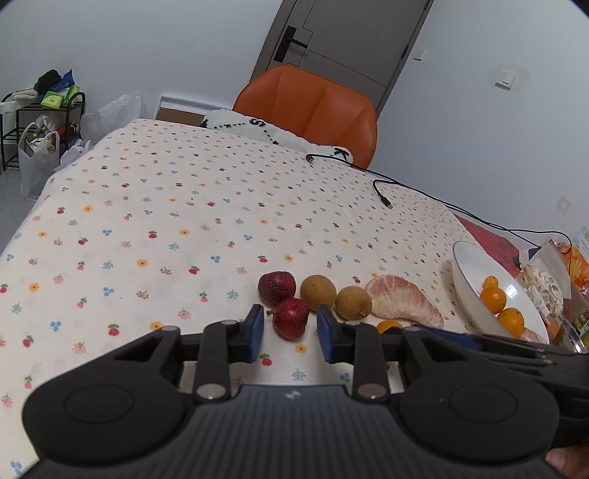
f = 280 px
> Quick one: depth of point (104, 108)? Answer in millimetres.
999
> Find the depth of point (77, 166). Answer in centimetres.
20.7
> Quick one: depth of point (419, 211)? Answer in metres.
0.480
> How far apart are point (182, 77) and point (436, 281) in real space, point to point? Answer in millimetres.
1577
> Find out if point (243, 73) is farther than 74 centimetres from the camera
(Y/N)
Y
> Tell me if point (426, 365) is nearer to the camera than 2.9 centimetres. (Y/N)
N
